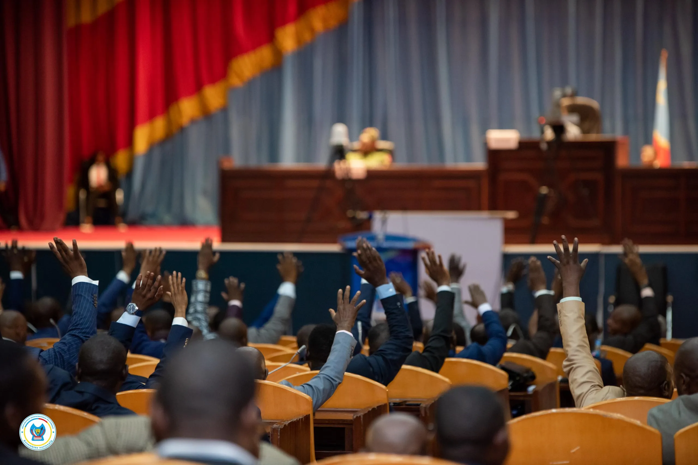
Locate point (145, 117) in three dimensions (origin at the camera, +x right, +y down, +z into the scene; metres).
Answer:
(-2.99, -1.70, 23.70)

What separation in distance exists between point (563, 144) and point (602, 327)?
1.76 meters

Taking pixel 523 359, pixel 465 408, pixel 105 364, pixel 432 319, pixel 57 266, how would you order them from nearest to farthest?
pixel 465 408
pixel 105 364
pixel 523 359
pixel 432 319
pixel 57 266

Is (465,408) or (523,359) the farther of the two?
(523,359)

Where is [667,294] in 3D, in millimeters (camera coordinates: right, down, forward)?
(2622, 515, 13250)

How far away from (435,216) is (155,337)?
4910 mm

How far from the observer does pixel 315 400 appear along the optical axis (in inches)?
195

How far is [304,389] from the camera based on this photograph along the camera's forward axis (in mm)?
4949

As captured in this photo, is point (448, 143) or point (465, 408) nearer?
point (465, 408)

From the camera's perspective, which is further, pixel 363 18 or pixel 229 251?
pixel 363 18

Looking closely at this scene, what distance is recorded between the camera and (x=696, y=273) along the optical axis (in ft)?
44.4

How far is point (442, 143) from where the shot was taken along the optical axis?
2400 cm

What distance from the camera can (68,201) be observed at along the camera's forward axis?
22.9 m

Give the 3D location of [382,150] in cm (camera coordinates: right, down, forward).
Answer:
(38, -95, 1862)

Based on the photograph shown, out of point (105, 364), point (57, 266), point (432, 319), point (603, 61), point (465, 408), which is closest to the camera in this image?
point (465, 408)

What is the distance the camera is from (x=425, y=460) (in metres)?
2.59

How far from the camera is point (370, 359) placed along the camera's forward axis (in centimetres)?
598

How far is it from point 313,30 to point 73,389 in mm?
19376

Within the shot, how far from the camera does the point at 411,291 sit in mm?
8469

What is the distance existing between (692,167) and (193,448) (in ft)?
40.4

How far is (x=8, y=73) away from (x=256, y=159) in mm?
5197

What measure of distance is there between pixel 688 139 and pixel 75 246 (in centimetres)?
1802

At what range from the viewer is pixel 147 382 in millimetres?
5305
